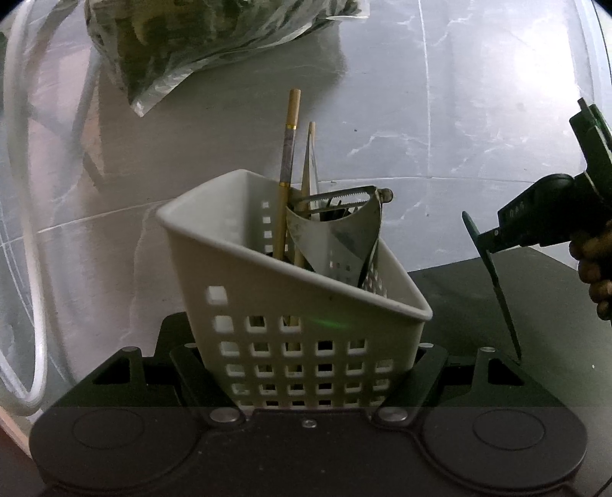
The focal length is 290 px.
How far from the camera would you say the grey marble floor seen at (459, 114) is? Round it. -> Roughly 33 centimeters.
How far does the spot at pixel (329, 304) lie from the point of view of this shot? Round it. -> Maybe 7 centimeters.
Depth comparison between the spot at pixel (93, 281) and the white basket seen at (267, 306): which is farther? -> That's the spot at pixel (93, 281).
